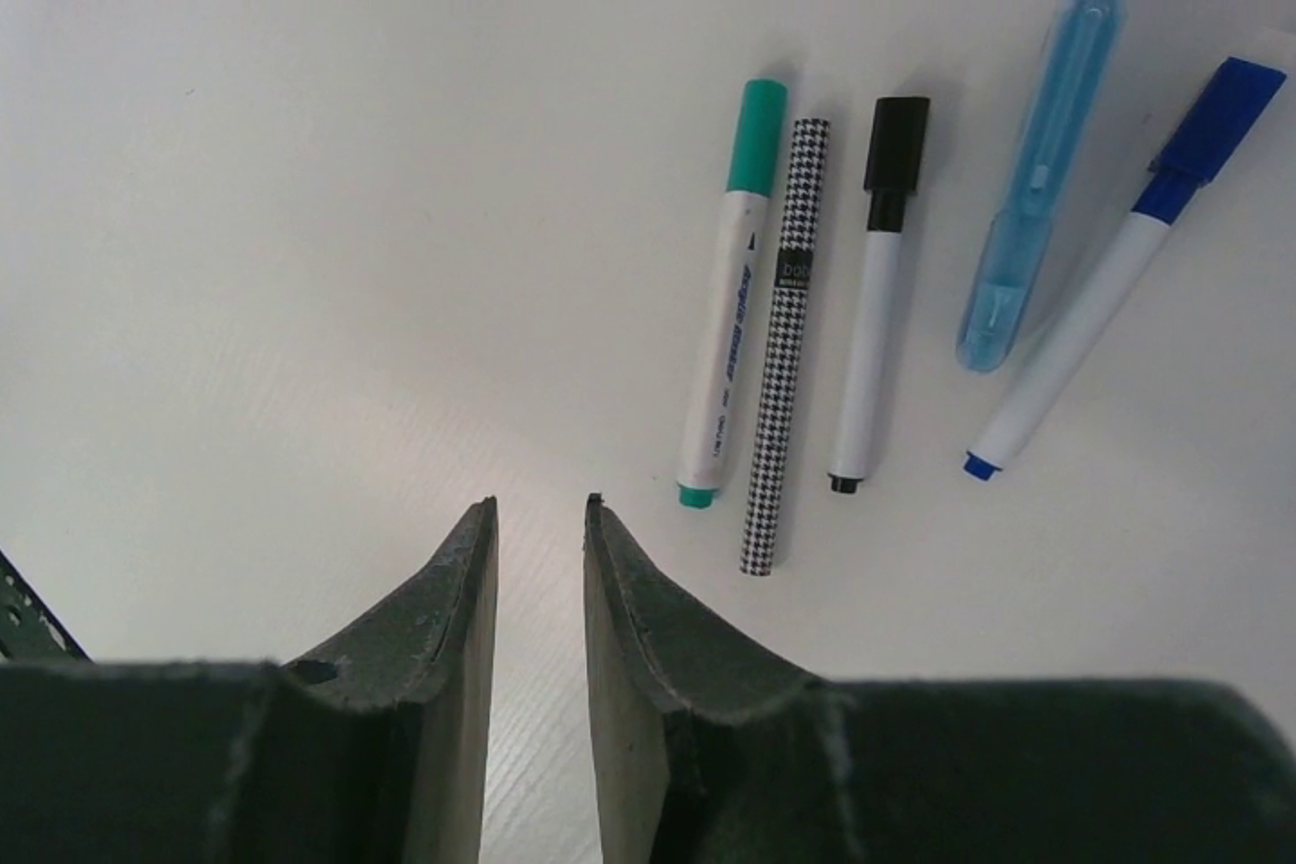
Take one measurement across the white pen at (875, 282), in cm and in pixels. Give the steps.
True span: about 10.3 cm
Opposite edges: (845, 491), (903, 98)
Apparent span = sqrt((903 - 845)^2 + (491 - 98)^2) = 397 px
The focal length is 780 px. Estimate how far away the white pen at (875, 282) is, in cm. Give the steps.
Depth = focal length * true span / apparent span = 780 * 10.3 / 397 = 20.2 cm
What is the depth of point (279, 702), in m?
0.036
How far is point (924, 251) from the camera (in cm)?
20.5
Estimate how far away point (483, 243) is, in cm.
26.6
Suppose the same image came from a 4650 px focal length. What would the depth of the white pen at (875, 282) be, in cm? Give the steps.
Depth = focal length * true span / apparent span = 4650 * 10.3 / 397 = 120.6 cm
